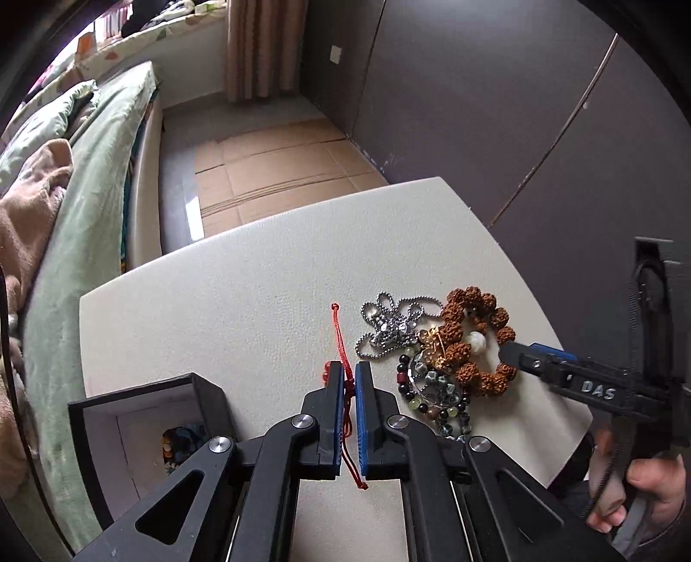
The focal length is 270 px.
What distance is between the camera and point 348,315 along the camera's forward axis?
20.7cm

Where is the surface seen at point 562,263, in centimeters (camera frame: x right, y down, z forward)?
(49.5, -8.5, 45.9)

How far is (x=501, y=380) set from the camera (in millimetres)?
180

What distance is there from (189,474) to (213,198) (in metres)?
0.96

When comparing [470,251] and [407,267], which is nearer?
[407,267]

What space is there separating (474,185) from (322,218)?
0.57 metres

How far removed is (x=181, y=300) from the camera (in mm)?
187

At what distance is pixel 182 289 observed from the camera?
192 millimetres

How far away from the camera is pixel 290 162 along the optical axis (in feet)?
3.06

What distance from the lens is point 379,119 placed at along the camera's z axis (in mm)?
824

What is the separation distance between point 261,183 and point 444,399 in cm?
93.0

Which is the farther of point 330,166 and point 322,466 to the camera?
point 330,166

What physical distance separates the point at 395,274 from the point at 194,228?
77.5 cm

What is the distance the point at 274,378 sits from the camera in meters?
0.18

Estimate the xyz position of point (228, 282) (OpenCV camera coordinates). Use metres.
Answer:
(-0.097, -0.015, 0.201)

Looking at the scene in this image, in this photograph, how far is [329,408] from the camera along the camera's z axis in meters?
0.08

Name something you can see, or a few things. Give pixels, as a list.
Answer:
- dark-and-green bead strand [436, 398]
- red cord bracelet [343, 346]

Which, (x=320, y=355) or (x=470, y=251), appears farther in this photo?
(x=470, y=251)
